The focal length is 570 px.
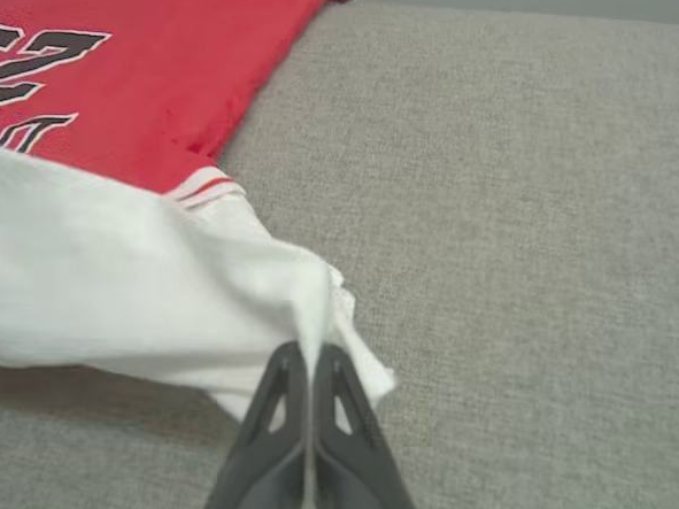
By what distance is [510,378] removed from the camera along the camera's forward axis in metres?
0.171

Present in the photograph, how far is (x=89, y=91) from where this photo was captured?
0.267m

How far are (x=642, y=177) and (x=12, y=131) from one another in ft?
0.872

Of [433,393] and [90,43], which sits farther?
[90,43]

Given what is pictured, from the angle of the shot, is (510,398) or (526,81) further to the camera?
(526,81)

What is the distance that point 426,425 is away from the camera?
161 mm

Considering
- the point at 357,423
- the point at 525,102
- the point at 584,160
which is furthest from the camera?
the point at 525,102

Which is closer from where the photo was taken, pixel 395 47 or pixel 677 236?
pixel 677 236

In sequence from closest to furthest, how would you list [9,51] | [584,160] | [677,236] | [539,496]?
[539,496], [677,236], [584,160], [9,51]

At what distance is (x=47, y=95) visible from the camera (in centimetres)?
26.7

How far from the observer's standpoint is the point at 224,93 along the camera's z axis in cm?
25.5

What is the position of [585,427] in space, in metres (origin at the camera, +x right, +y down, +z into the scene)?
(0.069, 0.049, 0.162)

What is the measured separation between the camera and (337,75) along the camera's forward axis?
0.283m

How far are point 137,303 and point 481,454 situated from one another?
102 millimetres

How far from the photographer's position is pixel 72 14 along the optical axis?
1.065 feet

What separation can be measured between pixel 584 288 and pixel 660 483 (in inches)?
2.55

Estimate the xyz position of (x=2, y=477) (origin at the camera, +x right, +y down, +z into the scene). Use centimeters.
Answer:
(-9.8, 6.5, 15.1)

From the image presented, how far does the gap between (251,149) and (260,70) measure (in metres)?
0.053

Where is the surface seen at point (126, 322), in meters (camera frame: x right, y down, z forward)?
(-0.047, 0.015, 0.119)

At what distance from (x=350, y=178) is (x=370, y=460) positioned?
16.4 cm

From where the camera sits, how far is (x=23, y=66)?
28.6 centimetres

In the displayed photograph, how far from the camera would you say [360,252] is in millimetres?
203

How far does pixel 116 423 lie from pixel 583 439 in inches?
5.31
